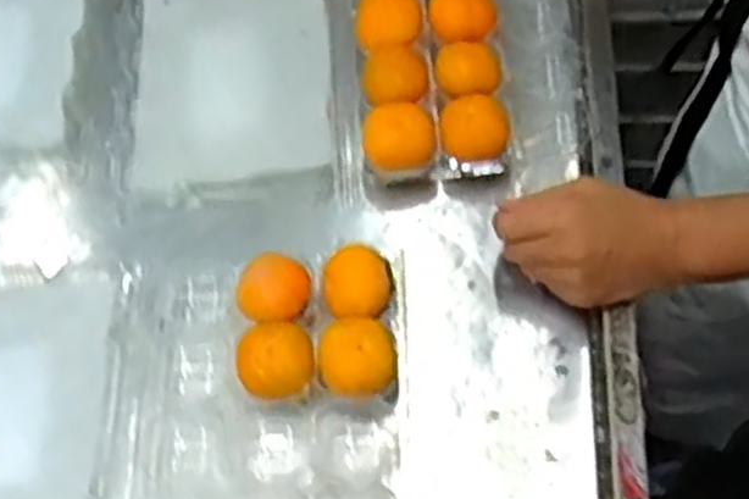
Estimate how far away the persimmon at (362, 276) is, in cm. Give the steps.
Edge pixels: (357, 243), (357, 317)
Actual size ≈ 4.9 cm
Size in the image = 317 − 243 = 74 px
Focal length ≈ 970 px
Distance = focal length × actual size / size in the image = 970 × 4.9 / 74 = 64.2 cm
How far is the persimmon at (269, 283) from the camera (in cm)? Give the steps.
Edge pixels: (236, 289), (312, 289)
Actual size ≈ 5.1 cm
Size in the image = 312 − 236 = 76 px
Distance = focal length × actual size / size in the image = 970 × 5.1 / 76 = 65.1 cm
